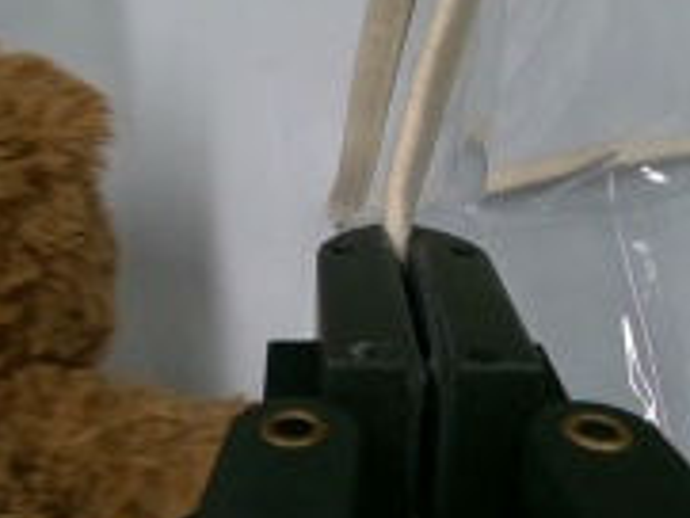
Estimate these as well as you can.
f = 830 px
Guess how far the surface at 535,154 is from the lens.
32.8 cm

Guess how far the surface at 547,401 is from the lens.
7.6 cm

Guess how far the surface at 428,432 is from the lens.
8.0 cm

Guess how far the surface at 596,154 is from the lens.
32.6 cm

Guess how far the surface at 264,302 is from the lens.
31.0 cm

